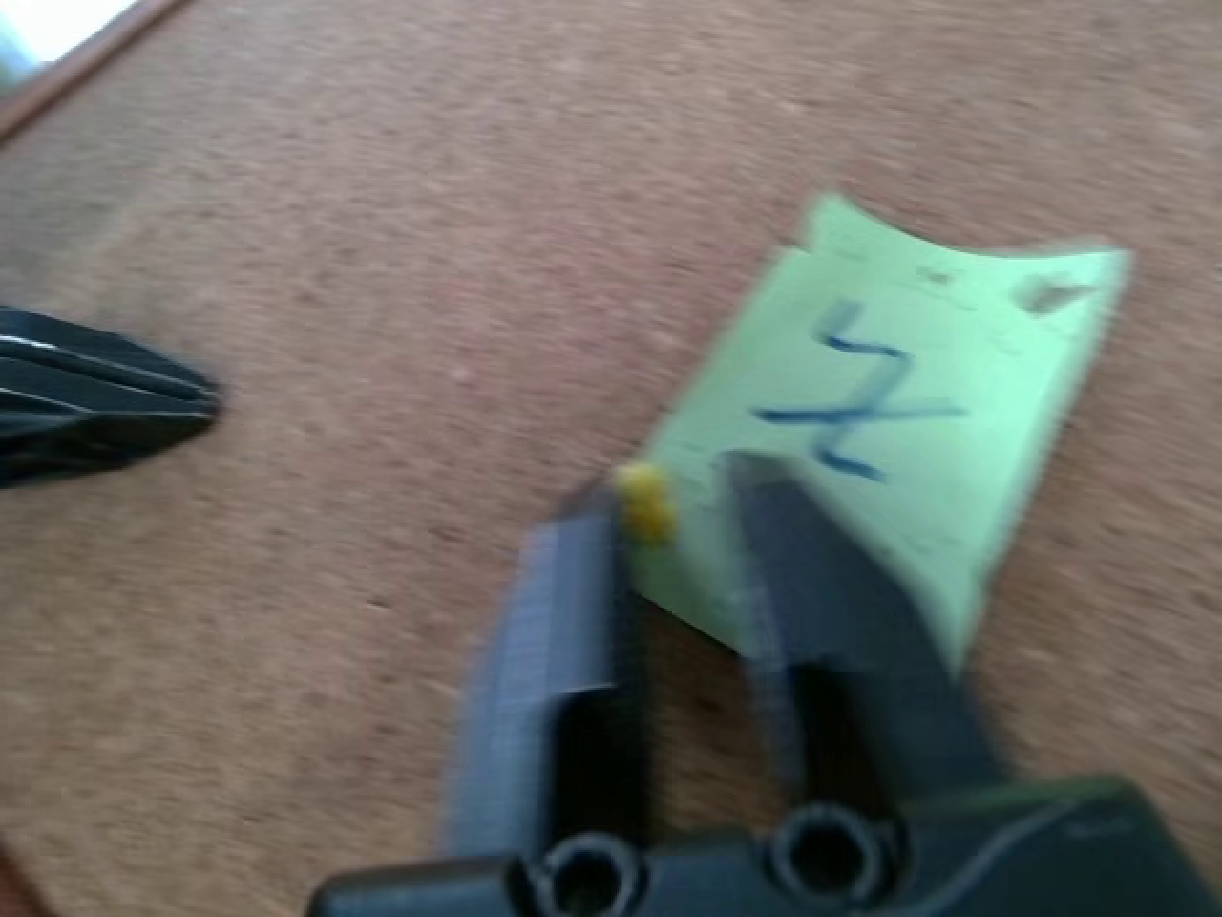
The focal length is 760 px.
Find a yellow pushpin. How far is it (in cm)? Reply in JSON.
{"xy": [646, 503], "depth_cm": 10.8}
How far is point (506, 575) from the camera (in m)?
0.114
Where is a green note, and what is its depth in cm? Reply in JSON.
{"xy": [898, 421], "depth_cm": 11.3}
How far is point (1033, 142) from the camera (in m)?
0.138
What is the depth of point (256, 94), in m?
0.195
